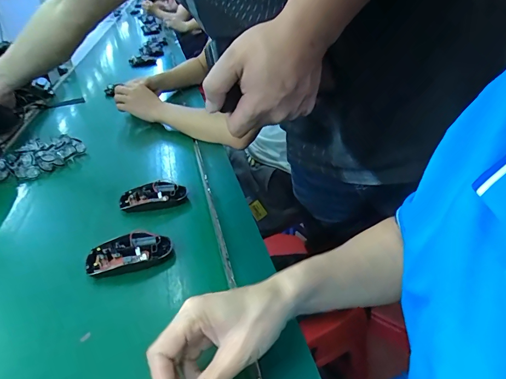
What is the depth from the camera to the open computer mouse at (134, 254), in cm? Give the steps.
Opposite edges: (85, 262), (172, 243)
Physical size across the line of sight ~ 11.3 cm
Size in the image = sqrt((172 - 85)**2 + (262 - 243)**2) = 89 px
Focal length ~ 350 px
Depth = focal length * physical size / size in the image = 350 * 11.3 / 89 = 44.4 cm
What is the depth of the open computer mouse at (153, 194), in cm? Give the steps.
Opposite edges: (119, 200), (186, 190)
Physical size across the line of sight ~ 10.8 cm
Size in the image = sqrt((186 - 119)**2 + (200 - 190)**2) = 68 px
Depth = focal length * physical size / size in the image = 350 * 10.8 / 68 = 55.6 cm
